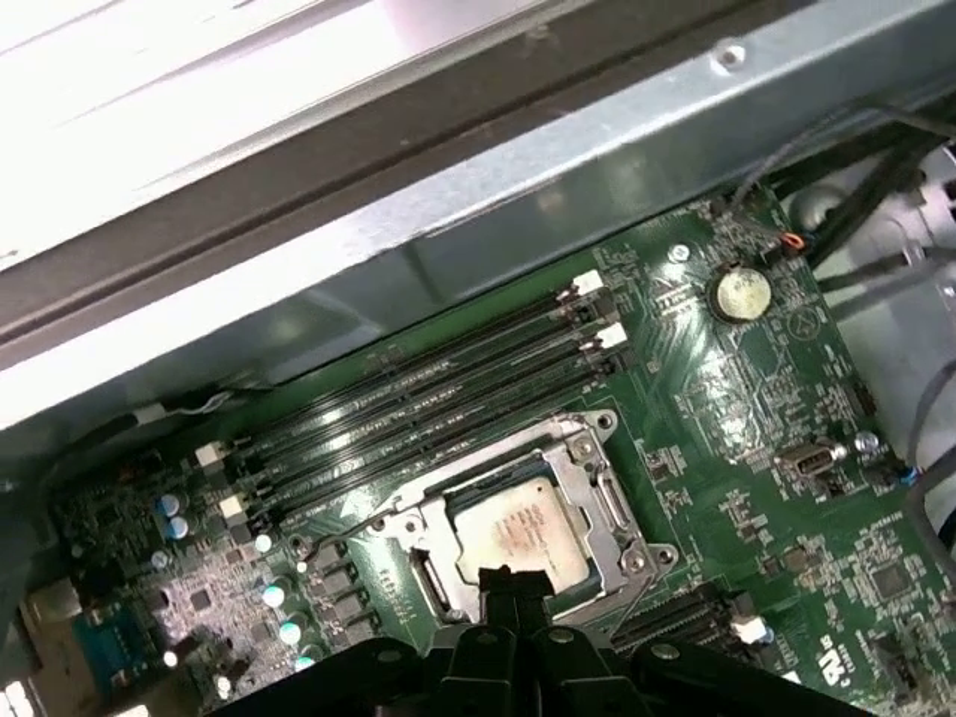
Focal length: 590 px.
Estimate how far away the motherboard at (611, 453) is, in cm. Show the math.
True size: about 28.5 cm
Edges: (147, 451), (894, 455)
Size in pixels = sqrt((894 - 147)^2 + (455 - 451)^2) = 747 px
Distance = focal length * true size / size in pixels = 590 * 28.5 / 747 = 22.5 cm
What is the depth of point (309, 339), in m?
0.18
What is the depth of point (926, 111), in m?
0.22
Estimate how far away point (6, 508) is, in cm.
17.4
